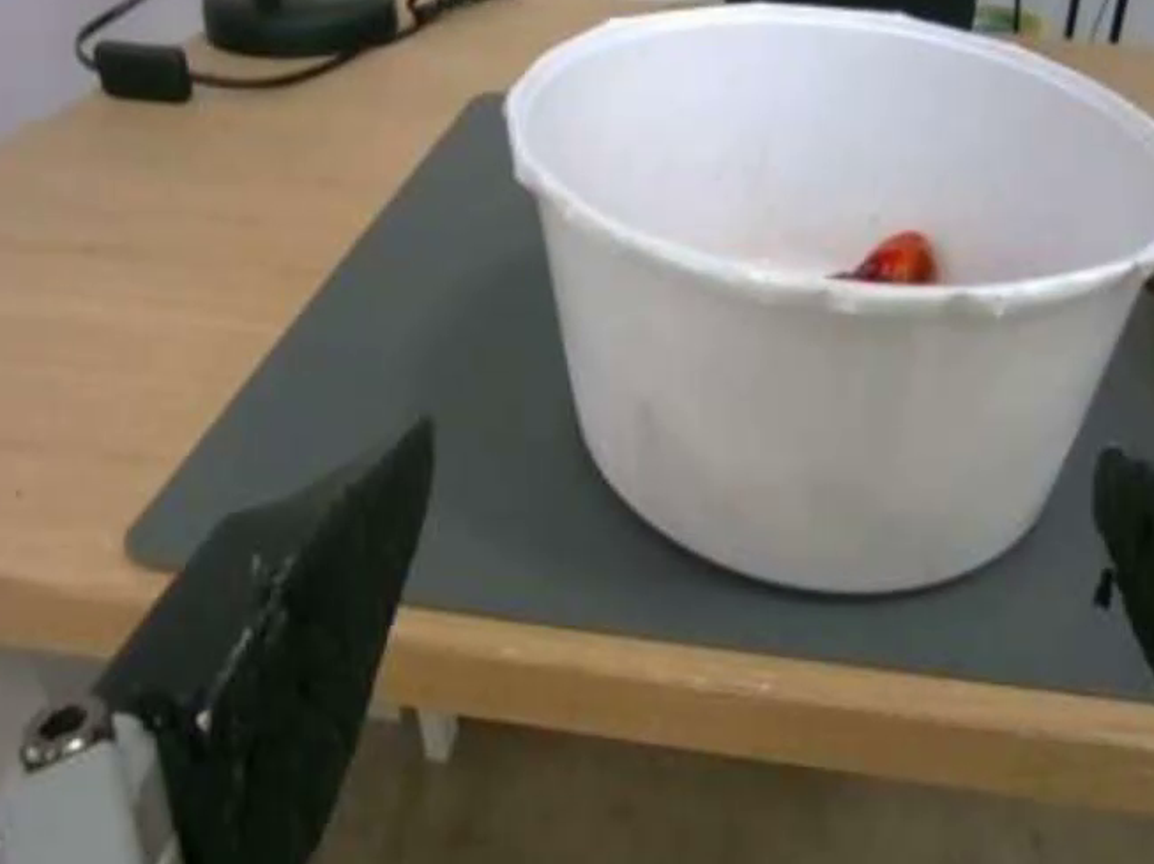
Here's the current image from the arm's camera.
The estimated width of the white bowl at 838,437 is 20 cm.
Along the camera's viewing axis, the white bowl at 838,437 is 25 cm out.
